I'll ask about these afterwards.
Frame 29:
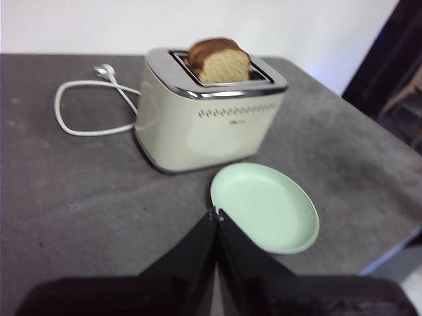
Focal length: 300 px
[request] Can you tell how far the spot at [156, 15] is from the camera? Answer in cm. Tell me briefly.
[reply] 82.5 centimetres or so.
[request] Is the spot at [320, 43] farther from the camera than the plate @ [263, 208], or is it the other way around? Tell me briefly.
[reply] The spot at [320, 43], by depth.
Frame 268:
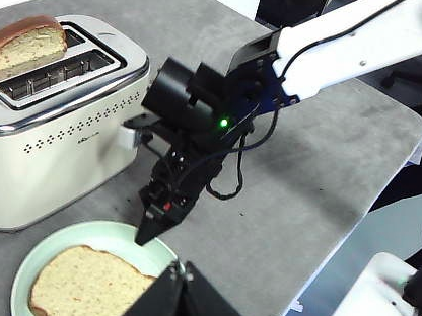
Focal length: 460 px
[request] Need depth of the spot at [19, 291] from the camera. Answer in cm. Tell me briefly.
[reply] Approximately 49.6 centimetres.
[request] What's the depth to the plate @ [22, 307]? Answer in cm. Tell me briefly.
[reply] About 48.6 centimetres.
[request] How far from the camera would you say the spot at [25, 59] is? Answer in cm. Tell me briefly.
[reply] Looks like 50.5 centimetres.
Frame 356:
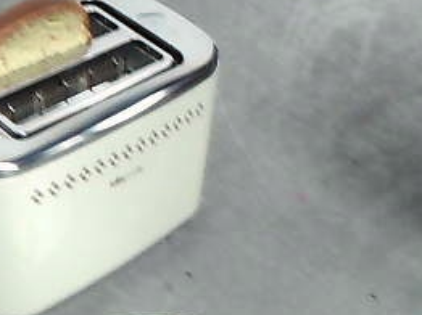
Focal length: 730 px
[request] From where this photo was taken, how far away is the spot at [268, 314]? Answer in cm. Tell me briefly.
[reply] Roughly 61.6 centimetres.
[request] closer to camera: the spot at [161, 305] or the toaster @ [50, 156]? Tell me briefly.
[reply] the toaster @ [50, 156]
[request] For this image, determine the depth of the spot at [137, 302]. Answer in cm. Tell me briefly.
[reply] 61.0 centimetres, roughly.
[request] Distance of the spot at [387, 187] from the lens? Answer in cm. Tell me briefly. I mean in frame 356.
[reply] The camera is 75.8 centimetres from the spot at [387, 187].
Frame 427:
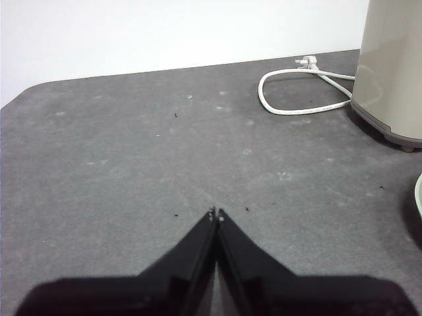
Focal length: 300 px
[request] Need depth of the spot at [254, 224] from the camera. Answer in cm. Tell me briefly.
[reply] 28.8 centimetres.
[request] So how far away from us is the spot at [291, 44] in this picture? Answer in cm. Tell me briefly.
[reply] Looks like 74.9 centimetres.
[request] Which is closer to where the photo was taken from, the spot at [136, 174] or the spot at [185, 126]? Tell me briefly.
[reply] The spot at [136, 174] is the nearer one.
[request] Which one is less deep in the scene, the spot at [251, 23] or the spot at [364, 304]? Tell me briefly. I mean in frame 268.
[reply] Looks like the spot at [364, 304].
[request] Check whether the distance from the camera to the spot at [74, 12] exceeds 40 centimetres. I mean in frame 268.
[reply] yes
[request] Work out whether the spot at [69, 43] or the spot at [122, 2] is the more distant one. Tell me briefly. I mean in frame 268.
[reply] The spot at [122, 2] is deeper.
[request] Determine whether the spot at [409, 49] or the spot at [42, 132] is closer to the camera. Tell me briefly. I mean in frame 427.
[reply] The spot at [409, 49] is nearer the lens.
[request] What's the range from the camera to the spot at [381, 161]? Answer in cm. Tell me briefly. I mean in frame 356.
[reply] Depth: 78.6 centimetres.
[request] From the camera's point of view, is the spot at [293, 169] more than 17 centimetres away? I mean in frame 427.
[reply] yes
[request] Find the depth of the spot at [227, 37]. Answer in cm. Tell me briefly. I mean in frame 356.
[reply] It's roughly 93.9 centimetres from the lens.
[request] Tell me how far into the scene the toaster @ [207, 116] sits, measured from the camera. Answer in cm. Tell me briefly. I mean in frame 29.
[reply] Approximately 46.5 centimetres.
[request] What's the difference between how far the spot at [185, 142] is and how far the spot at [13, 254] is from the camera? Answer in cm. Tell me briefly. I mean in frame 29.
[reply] 11.6 centimetres, approximately.
